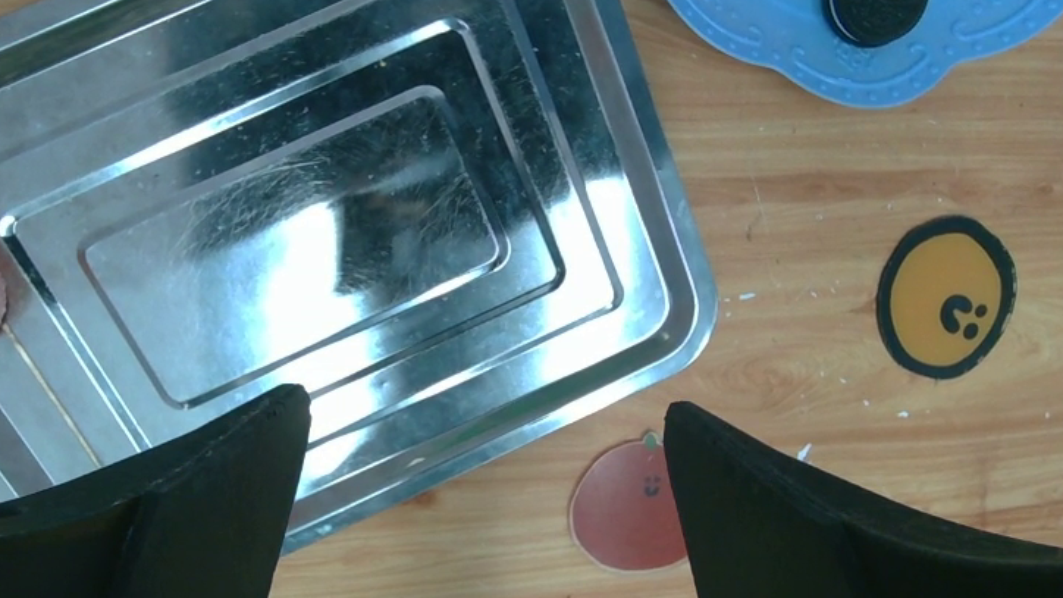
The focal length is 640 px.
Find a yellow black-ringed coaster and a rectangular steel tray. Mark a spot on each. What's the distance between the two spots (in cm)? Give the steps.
Yellow black-ringed coaster: pixel (946, 293), depth: about 34.3 cm
Rectangular steel tray: pixel (310, 178), depth: about 28.4 cm
Difference in the image plane: about 33.4 cm
Depth difference = 34.3 - 28.4 = 5.9 cm
Distance = sqrt(difference in the image plane^2 + depth difference^2) = sqrt(33.4^2 + 5.9^2) = 33.9 cm
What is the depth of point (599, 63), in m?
0.285
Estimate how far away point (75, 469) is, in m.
0.299
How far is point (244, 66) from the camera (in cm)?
26.9
